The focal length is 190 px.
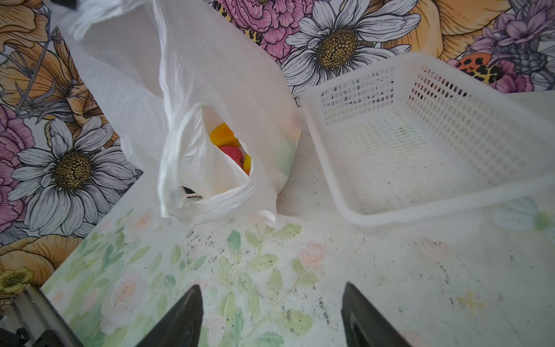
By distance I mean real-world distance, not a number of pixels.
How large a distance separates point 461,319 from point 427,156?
0.816 ft

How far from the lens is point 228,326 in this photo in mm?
308

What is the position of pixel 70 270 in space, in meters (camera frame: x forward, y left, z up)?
(0.508, 0.530, -0.211)

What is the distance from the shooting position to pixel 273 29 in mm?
518

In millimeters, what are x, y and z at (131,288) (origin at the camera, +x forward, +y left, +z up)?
(412, 299, -207)

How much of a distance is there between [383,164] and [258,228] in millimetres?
278

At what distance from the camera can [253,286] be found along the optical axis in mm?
333

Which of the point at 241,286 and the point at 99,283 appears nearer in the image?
the point at 241,286

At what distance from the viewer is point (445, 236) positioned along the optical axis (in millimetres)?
287

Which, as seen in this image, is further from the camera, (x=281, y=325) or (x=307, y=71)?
(x=307, y=71)

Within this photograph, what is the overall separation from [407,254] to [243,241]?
0.917ft

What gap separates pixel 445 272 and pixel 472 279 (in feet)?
0.086

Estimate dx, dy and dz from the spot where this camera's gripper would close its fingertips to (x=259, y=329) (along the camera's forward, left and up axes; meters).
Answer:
(0.198, 0.018, -0.154)

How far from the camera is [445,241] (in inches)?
11.11

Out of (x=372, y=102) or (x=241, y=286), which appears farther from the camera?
(x=372, y=102)

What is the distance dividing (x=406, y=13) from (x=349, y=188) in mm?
357

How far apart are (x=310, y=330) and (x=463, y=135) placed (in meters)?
0.382

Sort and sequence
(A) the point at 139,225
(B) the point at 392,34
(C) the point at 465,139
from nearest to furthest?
(C) the point at 465,139
(B) the point at 392,34
(A) the point at 139,225

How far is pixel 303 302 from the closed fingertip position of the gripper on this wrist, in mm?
238

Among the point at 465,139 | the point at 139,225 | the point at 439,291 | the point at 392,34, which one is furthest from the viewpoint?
the point at 139,225

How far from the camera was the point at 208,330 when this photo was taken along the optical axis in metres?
0.313

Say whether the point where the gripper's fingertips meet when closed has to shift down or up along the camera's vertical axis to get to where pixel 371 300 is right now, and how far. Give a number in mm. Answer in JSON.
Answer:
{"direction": "down", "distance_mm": 101}

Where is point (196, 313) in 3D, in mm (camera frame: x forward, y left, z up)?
(84, 33, -53)

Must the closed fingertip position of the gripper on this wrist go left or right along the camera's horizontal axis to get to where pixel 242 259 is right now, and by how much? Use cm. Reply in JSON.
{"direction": "left", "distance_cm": 5.6}

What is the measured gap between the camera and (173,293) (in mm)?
372

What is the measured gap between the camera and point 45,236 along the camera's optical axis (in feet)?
1.763

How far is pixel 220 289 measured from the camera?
349 mm
